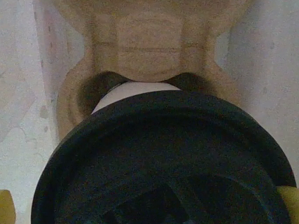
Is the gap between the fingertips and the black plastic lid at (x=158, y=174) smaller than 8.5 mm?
Nope.
